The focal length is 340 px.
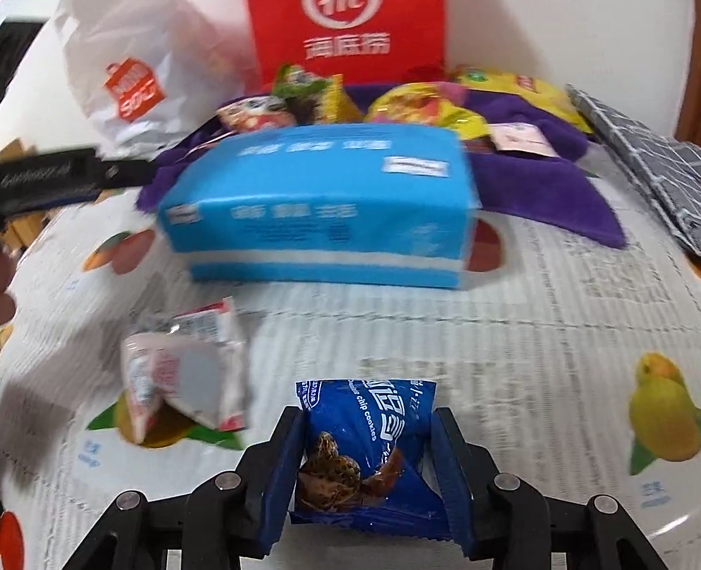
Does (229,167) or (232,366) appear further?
(229,167)

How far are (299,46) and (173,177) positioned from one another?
23.4 centimetres

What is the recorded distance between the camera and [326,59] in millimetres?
344

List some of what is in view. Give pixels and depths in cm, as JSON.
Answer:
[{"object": "white snack wrapper", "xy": [188, 372], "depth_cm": 12.3}, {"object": "cookie packet", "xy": [366, 451], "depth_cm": 9.6}]

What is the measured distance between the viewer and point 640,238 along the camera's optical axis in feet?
0.618

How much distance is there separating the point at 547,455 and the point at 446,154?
140 mm

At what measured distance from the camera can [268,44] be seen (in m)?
0.335

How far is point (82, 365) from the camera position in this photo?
6.15 inches

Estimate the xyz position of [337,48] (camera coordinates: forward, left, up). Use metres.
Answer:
(0.331, 0.018, 0.276)

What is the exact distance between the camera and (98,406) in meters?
0.133

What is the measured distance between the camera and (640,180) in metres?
0.233

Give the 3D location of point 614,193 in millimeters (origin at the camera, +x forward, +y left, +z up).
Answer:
(227, -226, 89)

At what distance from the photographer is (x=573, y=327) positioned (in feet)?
0.473

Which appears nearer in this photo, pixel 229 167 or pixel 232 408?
pixel 232 408

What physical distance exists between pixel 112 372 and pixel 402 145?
0.627 feet

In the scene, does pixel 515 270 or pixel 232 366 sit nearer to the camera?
pixel 232 366

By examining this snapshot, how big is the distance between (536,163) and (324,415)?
0.198 m

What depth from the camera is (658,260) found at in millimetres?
171
